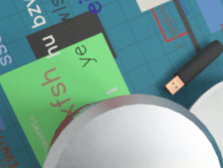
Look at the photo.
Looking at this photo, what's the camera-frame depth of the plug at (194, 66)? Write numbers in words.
two hundred thirty-two millimetres
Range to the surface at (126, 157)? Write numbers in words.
one hundred twenty-one millimetres
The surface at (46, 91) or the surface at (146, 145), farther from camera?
the surface at (46, 91)
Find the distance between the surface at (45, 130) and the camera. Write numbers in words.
two hundred twenty-five millimetres
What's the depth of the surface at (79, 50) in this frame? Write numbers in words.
two hundred thirty-three millimetres
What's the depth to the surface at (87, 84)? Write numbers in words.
two hundred thirty-two millimetres
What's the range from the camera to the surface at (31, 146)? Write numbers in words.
two hundred twenty-three millimetres
